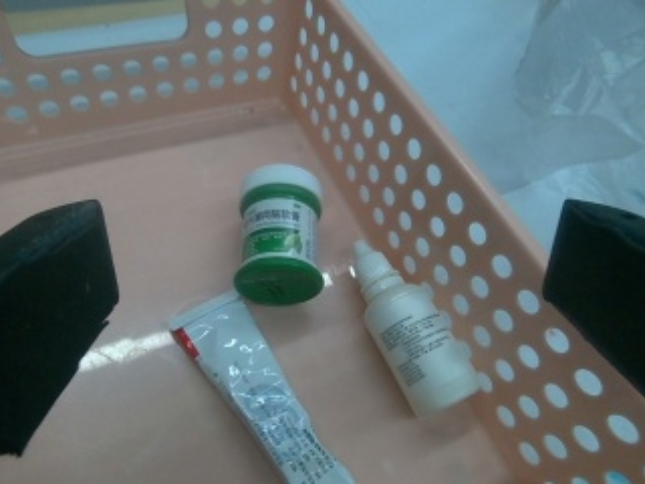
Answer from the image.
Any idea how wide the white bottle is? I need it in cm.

about 2.8 cm

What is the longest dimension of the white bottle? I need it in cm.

about 8.0 cm

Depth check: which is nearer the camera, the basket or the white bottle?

the white bottle

